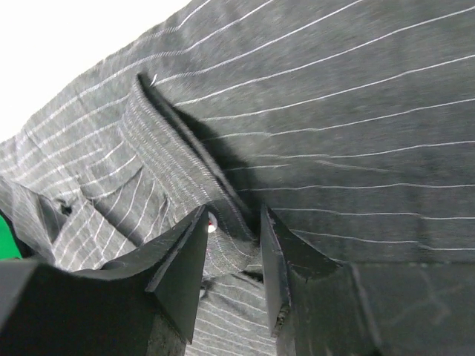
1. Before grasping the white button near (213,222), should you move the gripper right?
Nope.
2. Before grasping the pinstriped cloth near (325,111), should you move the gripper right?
Yep.
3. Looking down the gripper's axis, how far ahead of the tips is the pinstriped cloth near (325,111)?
About 0.5 cm.
